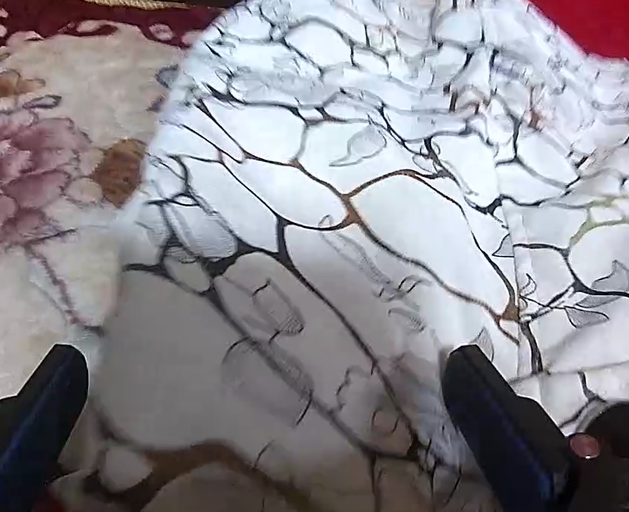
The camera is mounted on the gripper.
Prompt: At which pixel can you see a white garment, and how far away, in metres?
Response: (376, 230), 0.135 m

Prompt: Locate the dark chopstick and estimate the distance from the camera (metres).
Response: I can't tell, because I don't see any dark chopstick.

Prompt: Distance from the point at (289, 403) to the point at (583, 128)? I need it in metres.
Response: About 0.191 m.

